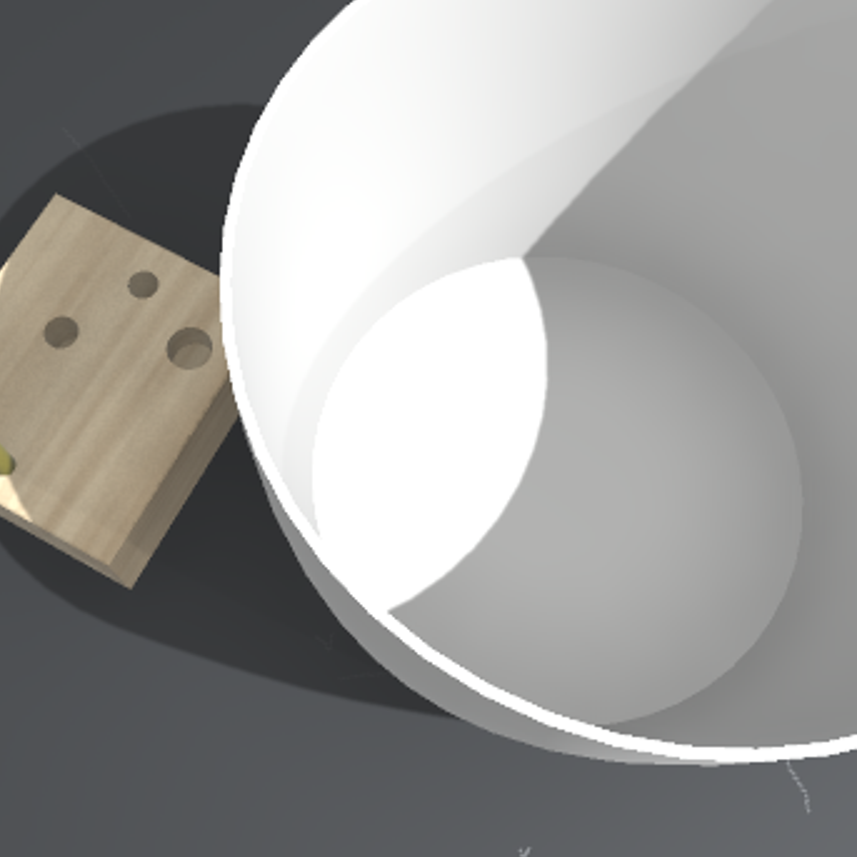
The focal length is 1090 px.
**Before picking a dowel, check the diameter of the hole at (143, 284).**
Approximately 0.3 in

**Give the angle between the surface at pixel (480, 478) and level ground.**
Approximately 0 degrees

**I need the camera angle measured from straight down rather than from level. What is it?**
Approximately 20 degrees

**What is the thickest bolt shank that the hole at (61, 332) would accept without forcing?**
Approximately 0.3 in

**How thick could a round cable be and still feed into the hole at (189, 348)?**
Approximately 0.4 in

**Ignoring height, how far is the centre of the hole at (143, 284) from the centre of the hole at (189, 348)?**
Approximately 0.8 in

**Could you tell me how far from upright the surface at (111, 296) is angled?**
Approximately 90 degrees

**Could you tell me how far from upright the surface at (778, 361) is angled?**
Approximately 11 degrees

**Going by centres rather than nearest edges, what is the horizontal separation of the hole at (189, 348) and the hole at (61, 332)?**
Approximately 1.2 in

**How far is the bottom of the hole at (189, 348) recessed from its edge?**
Approximately 0.4 in

